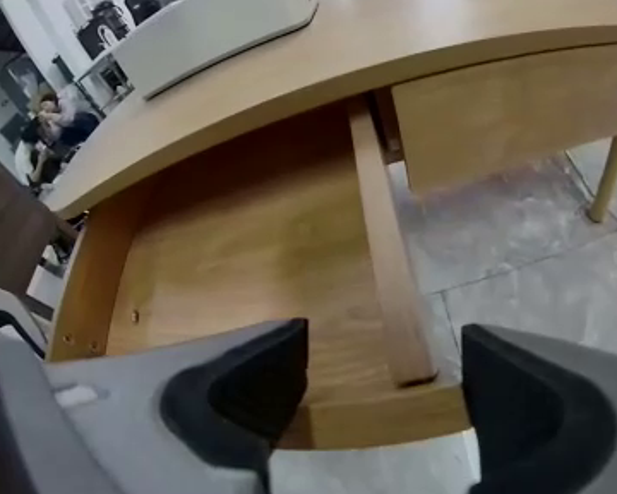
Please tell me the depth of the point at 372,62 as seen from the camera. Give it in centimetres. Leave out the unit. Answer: 12.3
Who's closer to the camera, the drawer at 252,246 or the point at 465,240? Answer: drawer at 252,246
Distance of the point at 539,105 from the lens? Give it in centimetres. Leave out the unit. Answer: 12.7
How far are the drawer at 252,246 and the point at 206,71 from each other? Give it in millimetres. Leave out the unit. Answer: 214
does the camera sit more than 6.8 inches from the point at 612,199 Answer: yes
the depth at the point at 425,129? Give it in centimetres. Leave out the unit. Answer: 15.8
